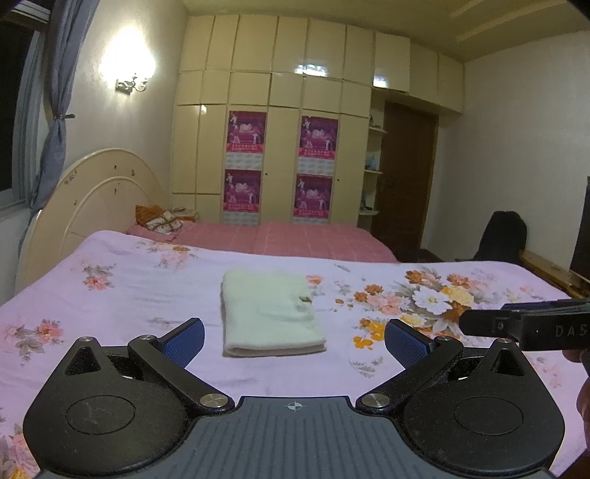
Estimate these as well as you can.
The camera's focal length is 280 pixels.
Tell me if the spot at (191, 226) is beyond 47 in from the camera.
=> Yes.
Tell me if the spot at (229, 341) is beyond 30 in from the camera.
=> No.
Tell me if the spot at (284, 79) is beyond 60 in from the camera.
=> Yes.
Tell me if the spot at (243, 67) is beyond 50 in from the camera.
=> Yes.
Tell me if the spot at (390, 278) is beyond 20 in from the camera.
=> Yes.
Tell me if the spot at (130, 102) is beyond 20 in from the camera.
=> Yes.
